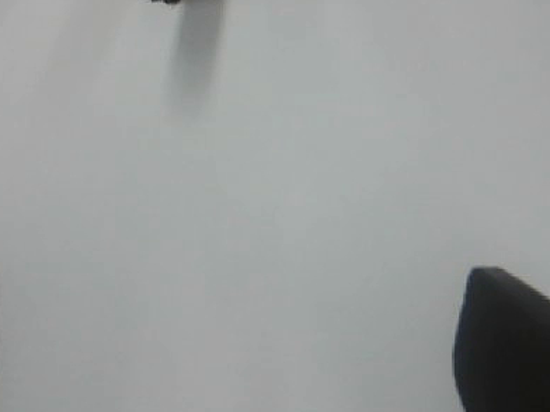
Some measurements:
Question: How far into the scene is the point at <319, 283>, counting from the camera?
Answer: roughly 393 mm

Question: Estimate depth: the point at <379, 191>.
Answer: roughly 437 mm

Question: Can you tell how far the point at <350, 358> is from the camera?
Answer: roughly 370 mm

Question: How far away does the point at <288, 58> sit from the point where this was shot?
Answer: roughly 497 mm

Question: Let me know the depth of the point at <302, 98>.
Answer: roughly 475 mm

